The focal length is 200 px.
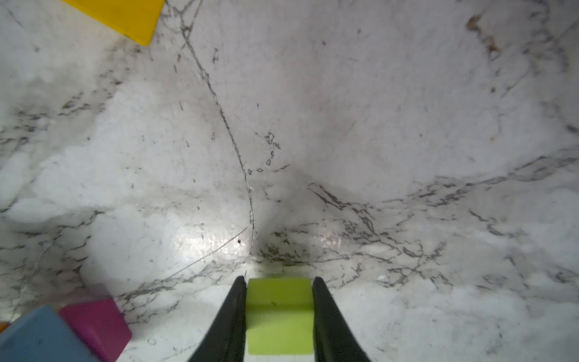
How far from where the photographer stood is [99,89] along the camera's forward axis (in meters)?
0.09

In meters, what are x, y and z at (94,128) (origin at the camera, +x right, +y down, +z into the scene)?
(-0.083, -0.019, 0.090)

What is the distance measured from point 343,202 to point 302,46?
0.219ft

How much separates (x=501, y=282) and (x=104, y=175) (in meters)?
0.21

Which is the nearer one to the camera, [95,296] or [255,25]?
[255,25]

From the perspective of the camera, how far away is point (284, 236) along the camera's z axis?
0.10 m

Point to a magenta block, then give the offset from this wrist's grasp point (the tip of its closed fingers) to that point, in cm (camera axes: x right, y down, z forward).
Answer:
[97, 326], offset (-9.7, 2.6, 1.4)

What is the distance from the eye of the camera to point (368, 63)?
81 mm

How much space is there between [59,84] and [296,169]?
0.11 meters

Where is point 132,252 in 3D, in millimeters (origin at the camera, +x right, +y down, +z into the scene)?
(-80, 39, 109)

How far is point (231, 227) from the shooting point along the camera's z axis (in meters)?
0.10

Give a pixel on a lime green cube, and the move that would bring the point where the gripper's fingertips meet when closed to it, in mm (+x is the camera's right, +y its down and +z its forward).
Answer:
(280,313), offset (1, 3, -12)

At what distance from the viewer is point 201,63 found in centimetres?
8.2

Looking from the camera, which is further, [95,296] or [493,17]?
[95,296]

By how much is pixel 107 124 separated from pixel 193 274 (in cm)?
8.1

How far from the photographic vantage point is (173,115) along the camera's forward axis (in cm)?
8.8

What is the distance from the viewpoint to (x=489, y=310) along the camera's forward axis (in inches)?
4.64

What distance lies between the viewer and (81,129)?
0.295 ft

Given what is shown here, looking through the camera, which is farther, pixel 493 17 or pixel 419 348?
pixel 419 348
